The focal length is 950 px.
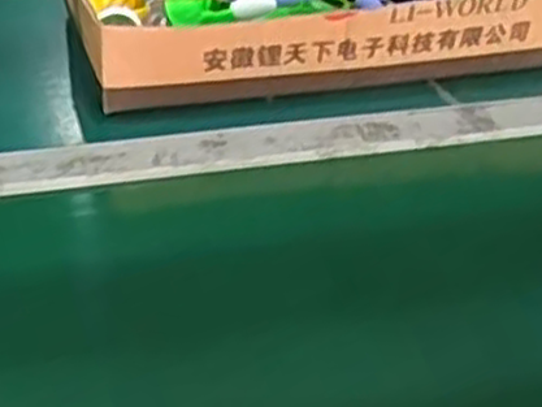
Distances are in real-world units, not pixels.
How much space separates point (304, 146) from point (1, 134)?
223 millimetres

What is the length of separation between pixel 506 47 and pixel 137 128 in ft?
0.99

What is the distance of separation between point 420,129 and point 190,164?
0.18 m

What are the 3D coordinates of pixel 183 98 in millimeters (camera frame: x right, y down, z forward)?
(-66, -79, 716)

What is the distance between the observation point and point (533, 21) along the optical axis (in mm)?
770

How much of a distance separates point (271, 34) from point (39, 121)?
186 millimetres

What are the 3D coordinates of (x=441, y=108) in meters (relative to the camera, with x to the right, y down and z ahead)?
(0.130, -0.073, 0.742)

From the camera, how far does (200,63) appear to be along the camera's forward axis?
2.315 feet

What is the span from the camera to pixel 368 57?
0.75 meters

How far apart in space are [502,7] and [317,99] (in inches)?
6.20

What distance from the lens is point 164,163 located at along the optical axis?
2.187 feet

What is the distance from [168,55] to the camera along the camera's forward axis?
696 millimetres

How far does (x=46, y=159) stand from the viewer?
0.65m

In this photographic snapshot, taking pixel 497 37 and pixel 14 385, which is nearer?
pixel 14 385

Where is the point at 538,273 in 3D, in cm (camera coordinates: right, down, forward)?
(33.0, 8.7, 120.1)

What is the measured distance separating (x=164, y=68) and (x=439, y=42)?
220 millimetres

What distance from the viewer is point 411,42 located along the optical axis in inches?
29.45

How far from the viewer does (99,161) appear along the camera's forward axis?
659 millimetres

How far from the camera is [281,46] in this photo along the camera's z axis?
0.72m
